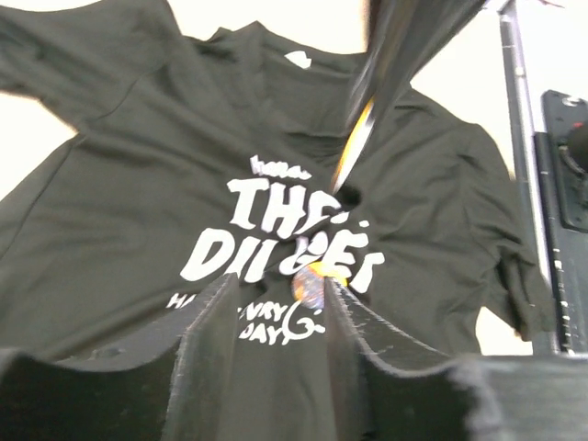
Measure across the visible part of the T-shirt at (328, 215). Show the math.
True span: about 44.0 cm
Endpoints: (37, 167), (529, 249)
Span in pixels = sqrt((529 - 37)^2 + (249 - 167)^2) = 499 px
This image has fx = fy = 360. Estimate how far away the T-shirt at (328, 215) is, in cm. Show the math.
Distance = focal length * true span / span in pixels = 360 * 44.0 / 499 = 31.7 cm
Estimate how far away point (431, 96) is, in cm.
43.2
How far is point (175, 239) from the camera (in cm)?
29.7
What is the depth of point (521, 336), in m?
0.34
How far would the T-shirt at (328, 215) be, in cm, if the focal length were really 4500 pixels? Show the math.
Distance = focal length * true span / span in pixels = 4500 * 44.0 / 499 = 396.8 cm
